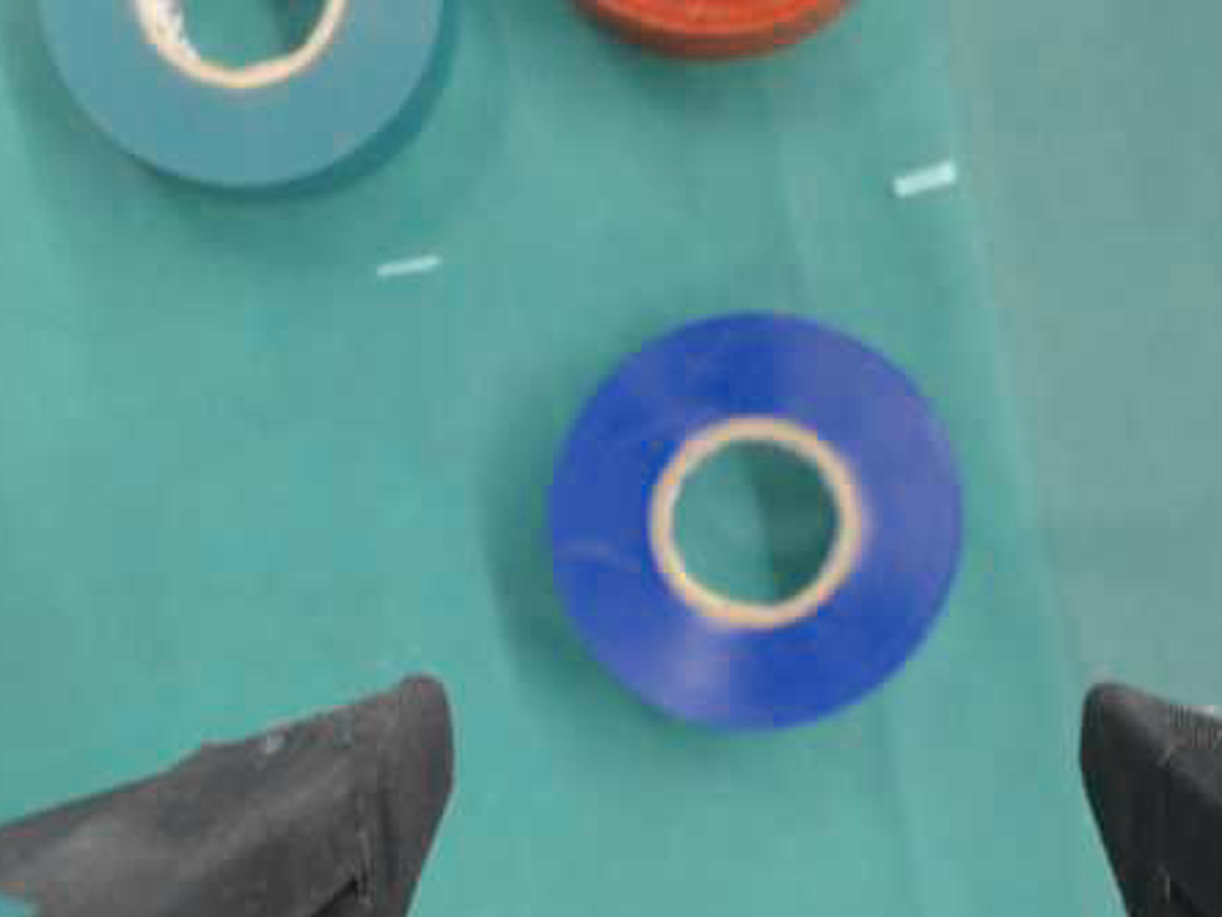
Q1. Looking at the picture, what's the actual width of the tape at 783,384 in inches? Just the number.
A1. 2.9

